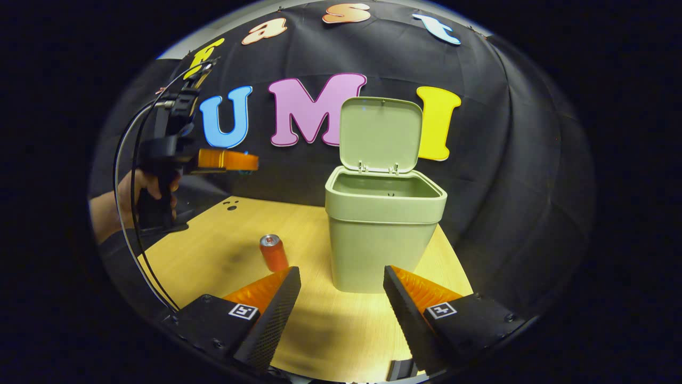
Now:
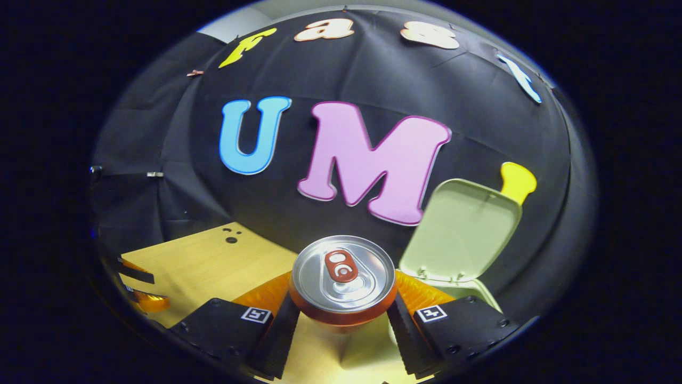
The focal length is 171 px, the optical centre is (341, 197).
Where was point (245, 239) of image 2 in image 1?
[242, 204]
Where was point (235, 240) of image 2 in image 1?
[235, 207]
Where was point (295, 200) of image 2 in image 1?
[272, 153]
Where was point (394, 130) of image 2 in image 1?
[326, 86]
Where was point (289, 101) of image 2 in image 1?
[250, 88]
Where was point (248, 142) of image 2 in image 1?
[227, 124]
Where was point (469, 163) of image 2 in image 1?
[388, 94]
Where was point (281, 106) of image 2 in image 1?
[245, 93]
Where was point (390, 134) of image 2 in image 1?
[324, 89]
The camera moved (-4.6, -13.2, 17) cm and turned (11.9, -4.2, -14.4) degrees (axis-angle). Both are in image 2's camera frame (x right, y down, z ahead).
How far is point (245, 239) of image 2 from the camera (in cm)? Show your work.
In image 1: (242, 204)
Lens distortion: too large to triangulate
Depth by eye: about 67.7 cm
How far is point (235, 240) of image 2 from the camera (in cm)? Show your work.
In image 1: (235, 207)
Lens distortion: too large to triangulate
Depth by eye: about 64.1 cm
